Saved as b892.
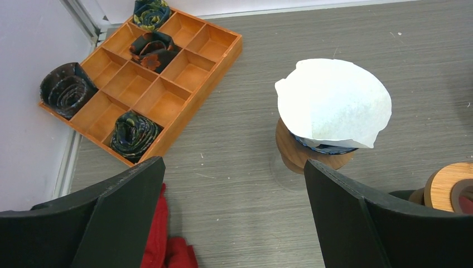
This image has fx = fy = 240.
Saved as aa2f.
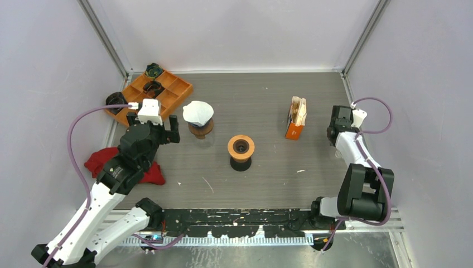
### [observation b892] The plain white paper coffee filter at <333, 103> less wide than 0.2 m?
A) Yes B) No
A

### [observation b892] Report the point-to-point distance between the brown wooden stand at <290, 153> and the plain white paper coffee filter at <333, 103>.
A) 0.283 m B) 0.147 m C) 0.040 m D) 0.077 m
D

